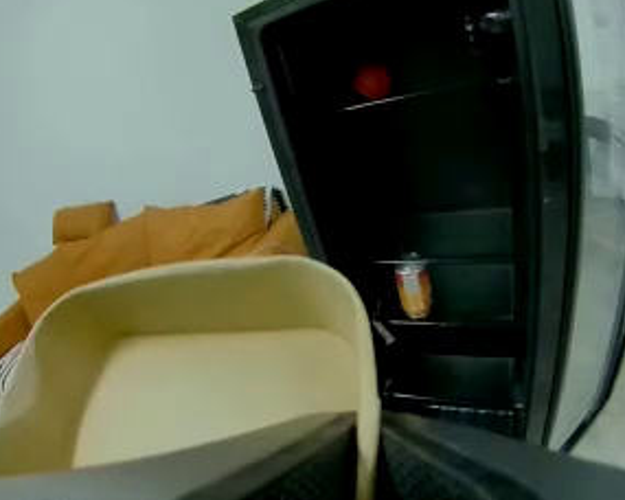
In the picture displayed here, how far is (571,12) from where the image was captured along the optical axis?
20.0 cm

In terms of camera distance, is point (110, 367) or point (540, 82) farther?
point (540, 82)

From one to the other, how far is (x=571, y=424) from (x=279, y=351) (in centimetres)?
86.1

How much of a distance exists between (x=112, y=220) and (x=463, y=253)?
1.46 metres

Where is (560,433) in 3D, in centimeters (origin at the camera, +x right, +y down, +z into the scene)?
(54.1, 41.6, 56.1)

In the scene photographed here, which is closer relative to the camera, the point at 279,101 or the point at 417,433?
the point at 417,433

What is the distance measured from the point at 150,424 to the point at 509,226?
28.77 inches

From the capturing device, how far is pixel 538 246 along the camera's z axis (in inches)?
13.47

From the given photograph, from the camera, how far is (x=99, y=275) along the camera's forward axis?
4.409 feet

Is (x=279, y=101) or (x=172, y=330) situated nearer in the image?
(x=172, y=330)

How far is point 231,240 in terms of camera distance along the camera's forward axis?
116.1cm

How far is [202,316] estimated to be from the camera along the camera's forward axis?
159 mm

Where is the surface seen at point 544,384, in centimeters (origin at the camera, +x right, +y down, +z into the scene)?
(34.2, 20.5, 40.2)

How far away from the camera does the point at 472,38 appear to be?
33.8 cm

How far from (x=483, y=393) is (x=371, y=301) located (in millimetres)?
431

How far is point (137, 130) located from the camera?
4.124 ft

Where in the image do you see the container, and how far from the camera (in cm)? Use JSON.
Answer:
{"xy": [198, 376], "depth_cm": 15.3}

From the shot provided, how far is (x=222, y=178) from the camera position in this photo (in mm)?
1298
